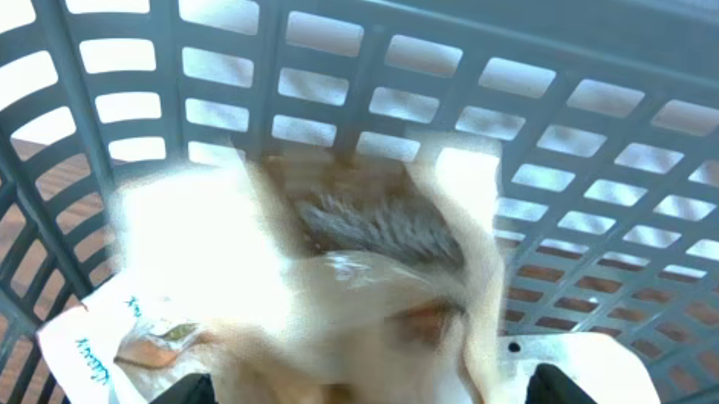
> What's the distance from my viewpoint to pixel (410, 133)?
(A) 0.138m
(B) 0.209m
(B) 0.209m
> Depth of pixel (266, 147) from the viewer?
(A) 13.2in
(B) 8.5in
(B) 8.5in
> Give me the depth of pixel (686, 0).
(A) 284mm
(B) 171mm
(B) 171mm
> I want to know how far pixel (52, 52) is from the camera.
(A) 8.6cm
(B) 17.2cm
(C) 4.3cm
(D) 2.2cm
(B) 17.2cm
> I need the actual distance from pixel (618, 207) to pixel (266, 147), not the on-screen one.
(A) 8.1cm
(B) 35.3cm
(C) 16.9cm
(C) 16.9cm
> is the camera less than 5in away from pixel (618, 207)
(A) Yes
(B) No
(B) No
